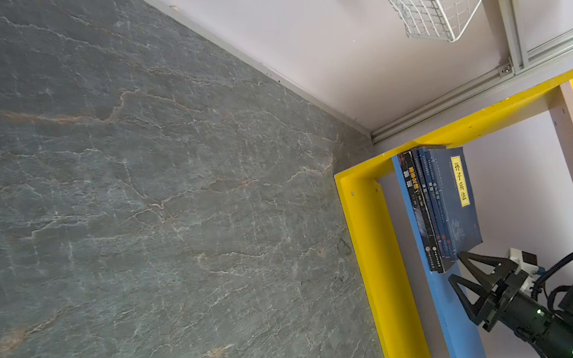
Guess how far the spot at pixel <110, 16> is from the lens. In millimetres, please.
Approximately 401 millimetres.

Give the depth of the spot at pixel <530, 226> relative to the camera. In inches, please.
It's 22.9 inches away.

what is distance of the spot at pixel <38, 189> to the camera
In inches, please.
11.6 inches or so.

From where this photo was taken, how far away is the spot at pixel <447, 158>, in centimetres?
52.8 centimetres.

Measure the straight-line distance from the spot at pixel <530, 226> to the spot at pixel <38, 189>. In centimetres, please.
My estimate is 79.4 centimetres.

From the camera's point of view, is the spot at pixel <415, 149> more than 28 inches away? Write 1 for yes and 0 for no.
0

